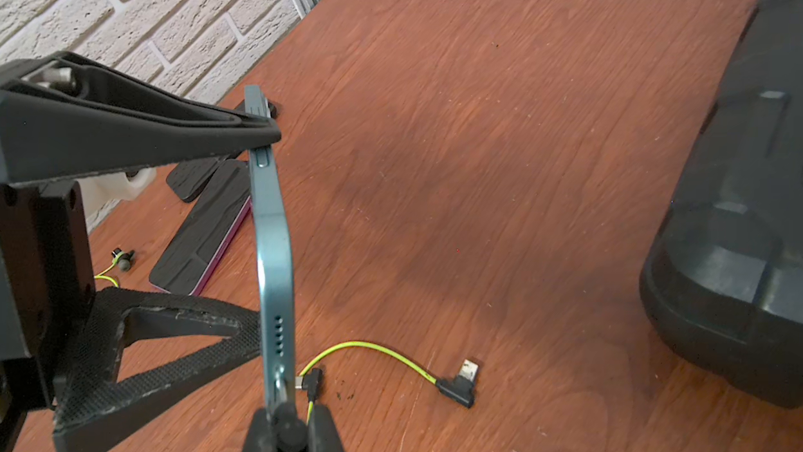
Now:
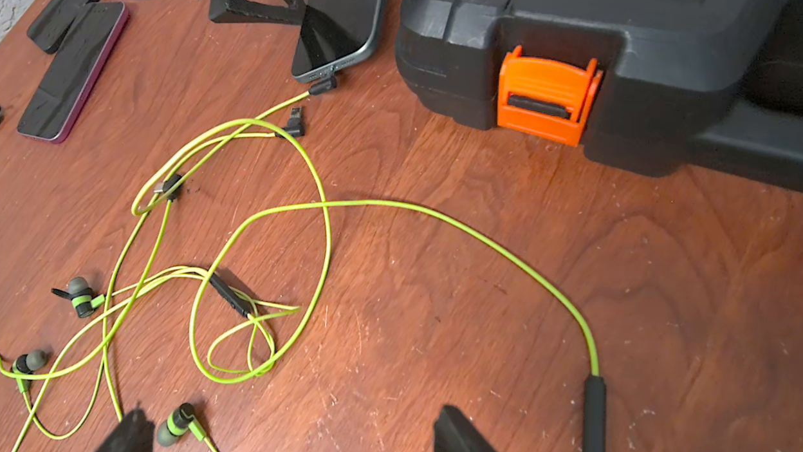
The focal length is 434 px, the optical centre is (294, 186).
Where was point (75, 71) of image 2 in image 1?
[212, 228]
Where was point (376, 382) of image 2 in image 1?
out of view
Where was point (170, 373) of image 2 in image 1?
out of view
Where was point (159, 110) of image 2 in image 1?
[301, 284]
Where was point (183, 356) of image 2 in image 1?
out of view
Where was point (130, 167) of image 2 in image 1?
hidden
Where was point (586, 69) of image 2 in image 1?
out of view
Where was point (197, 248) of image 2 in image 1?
out of view
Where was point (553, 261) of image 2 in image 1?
out of view
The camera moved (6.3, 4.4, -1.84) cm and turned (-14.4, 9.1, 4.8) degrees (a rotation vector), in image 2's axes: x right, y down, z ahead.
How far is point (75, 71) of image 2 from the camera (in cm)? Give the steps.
Match in image 1: (212, 228)
Lens distortion: small, but non-square pixels can throw off triangulation
Depth by eye: about 40.3 cm
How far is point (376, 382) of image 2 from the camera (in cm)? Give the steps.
Match in image 1: out of view, so can't triangulate
Depth by eye: about 20.3 cm
